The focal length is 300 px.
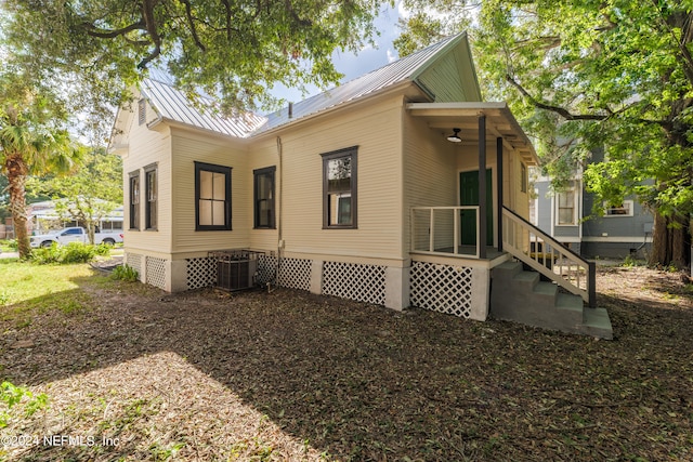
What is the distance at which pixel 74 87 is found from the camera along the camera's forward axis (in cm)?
616

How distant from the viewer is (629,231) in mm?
14750

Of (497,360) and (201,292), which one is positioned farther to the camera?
(201,292)

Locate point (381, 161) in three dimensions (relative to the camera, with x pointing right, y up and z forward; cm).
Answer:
(75, 147, 647)

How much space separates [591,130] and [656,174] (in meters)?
1.91

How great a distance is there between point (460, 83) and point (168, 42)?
7.82m

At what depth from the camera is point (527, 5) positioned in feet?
32.6

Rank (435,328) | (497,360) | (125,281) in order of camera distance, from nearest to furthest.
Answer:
(497,360)
(435,328)
(125,281)

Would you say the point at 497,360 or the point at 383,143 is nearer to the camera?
the point at 497,360

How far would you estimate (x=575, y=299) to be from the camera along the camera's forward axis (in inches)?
222

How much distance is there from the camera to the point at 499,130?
6598mm

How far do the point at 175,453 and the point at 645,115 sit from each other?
39.9 feet

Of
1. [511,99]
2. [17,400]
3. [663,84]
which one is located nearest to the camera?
[17,400]

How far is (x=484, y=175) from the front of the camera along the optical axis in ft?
18.8

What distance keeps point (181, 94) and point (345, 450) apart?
35.5 ft

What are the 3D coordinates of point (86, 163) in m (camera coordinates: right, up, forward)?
(-15.27, 3.94, 17.88)

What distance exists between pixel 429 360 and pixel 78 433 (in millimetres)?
3684

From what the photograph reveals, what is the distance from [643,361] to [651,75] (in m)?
6.98

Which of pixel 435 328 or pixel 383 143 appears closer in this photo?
pixel 435 328

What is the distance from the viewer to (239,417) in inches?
111

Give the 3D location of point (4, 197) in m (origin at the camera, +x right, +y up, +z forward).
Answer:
(-37.20, 3.65, 33.19)

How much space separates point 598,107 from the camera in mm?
8234

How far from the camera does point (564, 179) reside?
13.5 metres
